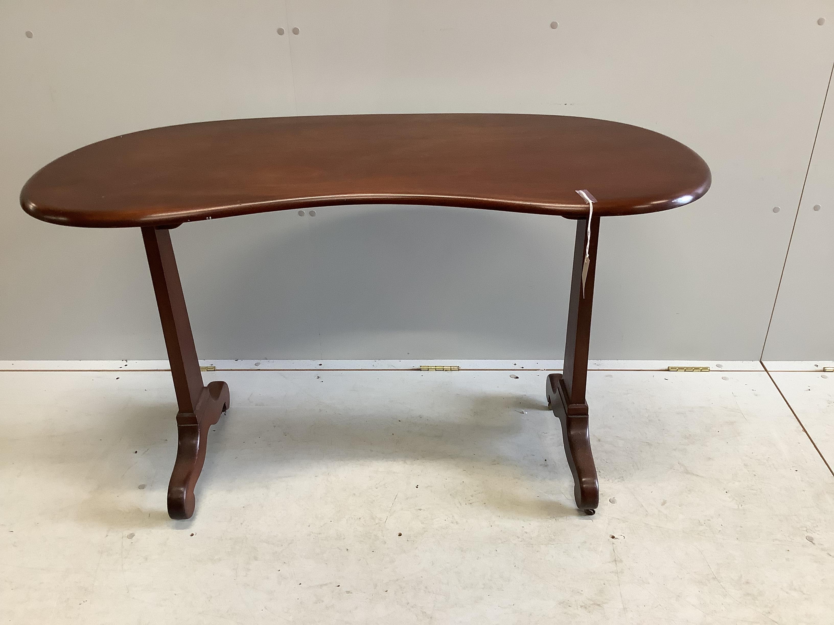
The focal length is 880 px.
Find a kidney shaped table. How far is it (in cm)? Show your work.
Position in the image: (365, 174)
Endpoints: (30, 214), (705, 189)
Size in the image = sqrt((705 - 30)^2 + (214 - 189)^2) = 675 px
Real size: about 118.5 cm
Distance from the camera = focal length * real size / size in the image = 880 * 118.5 / 675 = 154.5 cm
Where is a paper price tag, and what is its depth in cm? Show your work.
Position in the image: (587, 236)
Endpoints: (583, 297), (587, 189)
Size in the image = sqrt((587 - 583)^2 + (297 - 189)^2) = 108 px
Real size: about 17.0 cm
Distance from the camera = focal length * real size / size in the image = 880 * 17.0 / 108 = 138.5 cm
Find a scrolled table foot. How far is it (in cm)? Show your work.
Position in the image: (575, 443)
Endpoints: (556, 373), (593, 513)
Size in the image = sqrt((593 - 556)^2 + (513 - 373)^2) = 145 px
Real size: about 29.5 cm
Distance from the camera = focal length * real size / size in the image = 880 * 29.5 / 145 = 179.0 cm
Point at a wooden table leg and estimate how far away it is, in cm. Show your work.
Position in the image: (576, 374)
Endpoints: (576, 504), (579, 219)
Size in the image = sqrt((579 - 576)^2 + (504 - 219)^2) = 285 px
Real size: about 58.0 cm
Distance from the camera = focal length * real size / size in the image = 880 * 58.0 / 285 = 179.1 cm
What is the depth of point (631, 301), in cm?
210.6
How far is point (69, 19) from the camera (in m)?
1.84
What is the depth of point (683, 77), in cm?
185.2
